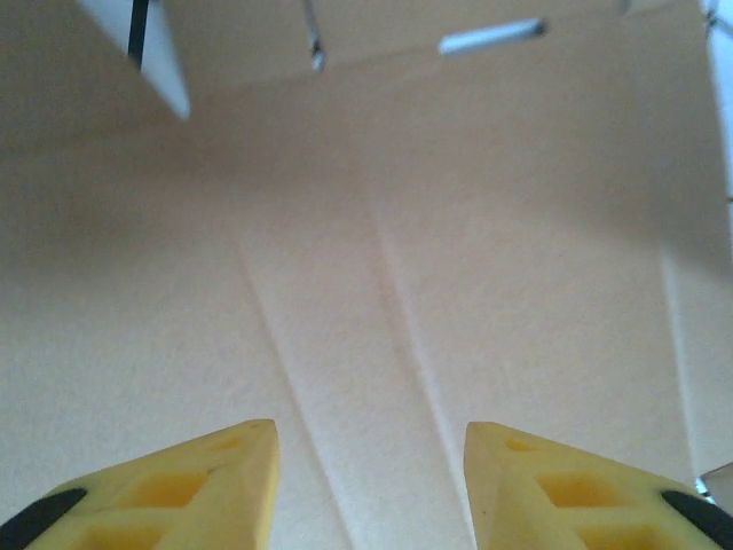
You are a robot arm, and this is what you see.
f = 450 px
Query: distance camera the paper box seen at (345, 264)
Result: Maybe 168 mm.
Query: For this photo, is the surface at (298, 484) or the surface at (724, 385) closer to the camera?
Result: Pretty sure it's the surface at (298, 484).
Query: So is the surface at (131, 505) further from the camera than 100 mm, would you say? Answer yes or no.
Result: No
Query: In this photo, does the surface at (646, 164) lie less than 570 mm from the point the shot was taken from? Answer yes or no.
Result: Yes
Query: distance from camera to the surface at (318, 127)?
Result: About 160 mm from the camera.
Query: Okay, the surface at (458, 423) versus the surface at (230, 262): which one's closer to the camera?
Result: I'd say the surface at (230, 262).
